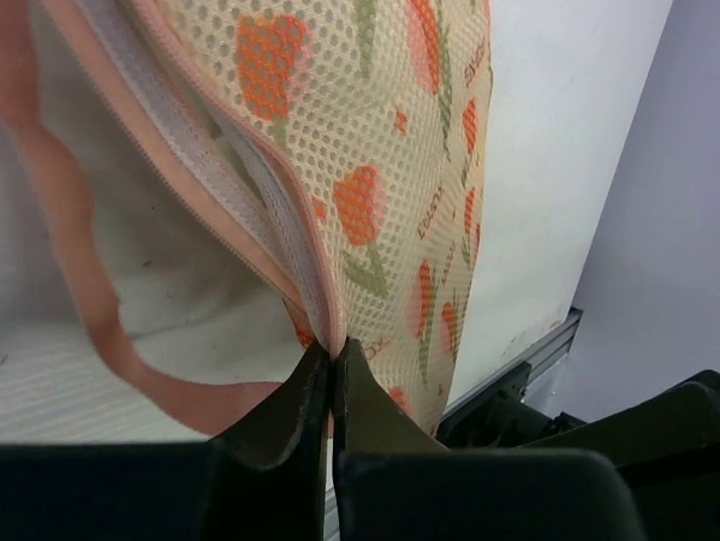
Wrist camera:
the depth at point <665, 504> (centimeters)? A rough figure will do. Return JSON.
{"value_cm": 13}

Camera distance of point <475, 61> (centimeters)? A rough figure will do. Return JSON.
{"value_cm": 19}

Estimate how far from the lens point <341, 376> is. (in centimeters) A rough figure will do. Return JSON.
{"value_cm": 11}

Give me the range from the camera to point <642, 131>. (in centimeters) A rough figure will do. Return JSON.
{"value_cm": 61}

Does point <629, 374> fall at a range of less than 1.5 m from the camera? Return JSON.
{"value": true}

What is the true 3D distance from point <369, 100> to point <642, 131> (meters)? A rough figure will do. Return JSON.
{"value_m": 0.63}

